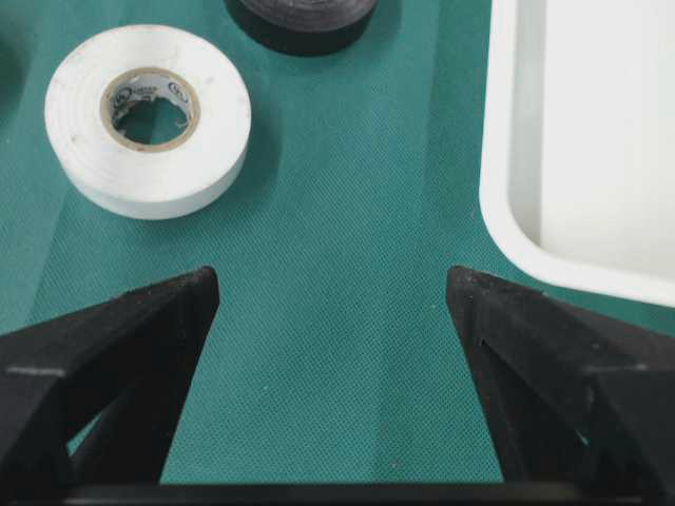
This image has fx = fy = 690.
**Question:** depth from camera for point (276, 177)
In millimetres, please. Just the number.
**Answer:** 285

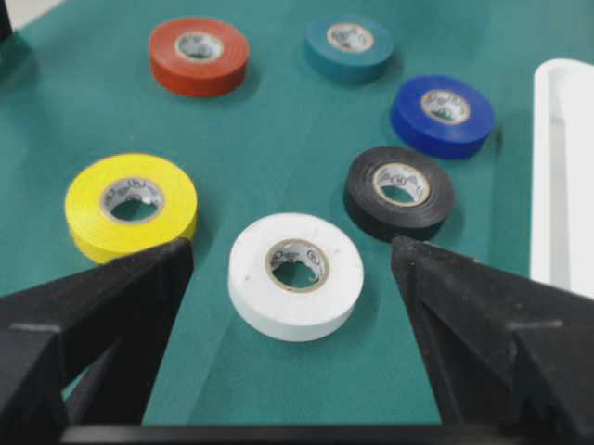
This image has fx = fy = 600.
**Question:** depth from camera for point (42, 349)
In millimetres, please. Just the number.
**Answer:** 80

